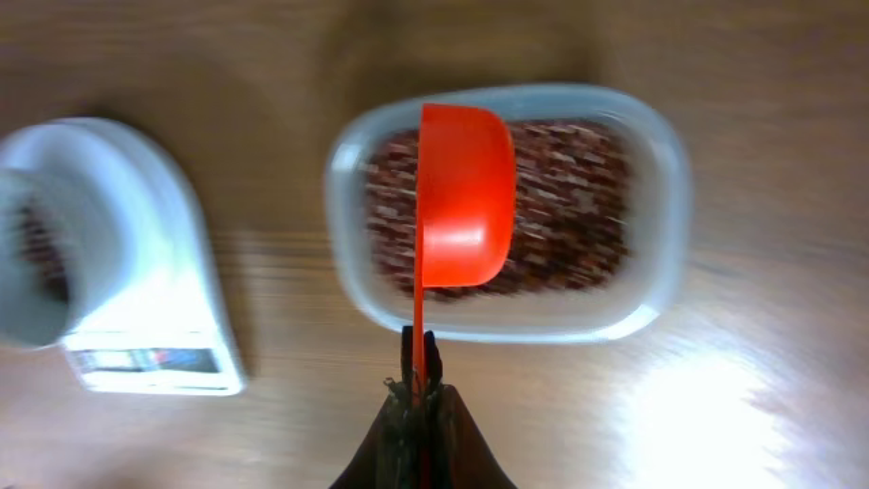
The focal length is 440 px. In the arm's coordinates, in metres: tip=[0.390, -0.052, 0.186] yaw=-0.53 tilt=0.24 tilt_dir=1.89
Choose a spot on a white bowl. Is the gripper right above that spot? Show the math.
White bowl: pixel (589, 317)
Spot straight below the gripper: (489, 218)
Error right in the picture ≈ 0.054 m
Error up in the picture ≈ -0.032 m
Picture right, in the arm's axes = (cos(yaw), sin(yaw)) = (cos(-0.53), sin(-0.53)) = (0.863, -0.506)
Picture up, in the arm's axes = (-sin(yaw), cos(yaw)) = (0.506, 0.863)
Move = error right × picture right + error up × picture up = 0.054 × (0.863, -0.506) + (-0.032) × (0.506, 0.863) = (0.030, -0.055) m
Target = tip + move = (0.390, -0.052) + (0.030, -0.055) = (0.420, -0.107) m
Length of the move = √(0.030² + (-0.055)²) = 0.063 m
Lined up (within 0.02 m)? 0.063 ≥ 0.02, so no
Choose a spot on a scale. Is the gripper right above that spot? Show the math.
Scale: pixel (145, 341)
Spot straight below the gripper: (489, 218)
Error right in the picture ≈ -0.267 m
Error up in the picture ≈ -0.109 m
Picture right, in the arm's axes = (cos(yaw), sin(yaw)) = (cos(-0.53), sin(-0.53)) = (0.863, -0.506)
Picture up, in the arm's axes = (-sin(yaw), cos(yaw)) = (0.506, 0.863)
Move = error right × picture right + error up × picture up = -0.267 × (0.863, -0.506) + (-0.109) × (0.506, 0.863) = (-0.286, 0.041) m
Target = tip + move = (0.390, -0.052) + (-0.286, 0.041) = (0.104, -0.011) m
Length of the move = √((-0.286)² + 0.041²) = 0.289 m
Lined up (within 0.02 m)? 0.289 ≥ 0.02, so no
